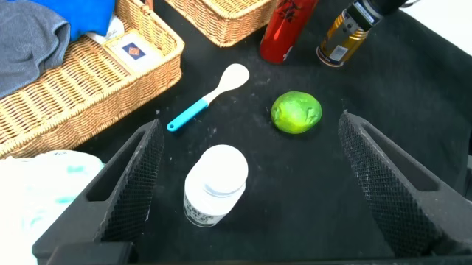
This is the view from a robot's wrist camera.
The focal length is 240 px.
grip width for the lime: 0.071 metres.
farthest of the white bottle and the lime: The lime.
